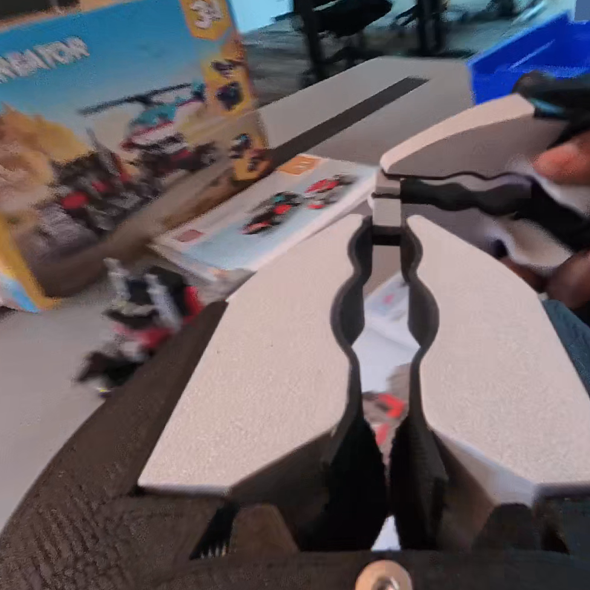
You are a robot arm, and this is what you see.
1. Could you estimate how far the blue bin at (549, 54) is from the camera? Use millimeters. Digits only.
476
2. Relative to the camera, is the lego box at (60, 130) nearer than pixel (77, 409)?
no
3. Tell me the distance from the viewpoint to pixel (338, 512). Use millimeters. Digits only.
230
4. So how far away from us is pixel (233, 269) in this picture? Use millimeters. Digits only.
411
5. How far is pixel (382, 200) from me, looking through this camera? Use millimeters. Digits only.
149
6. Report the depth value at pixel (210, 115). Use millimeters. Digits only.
469
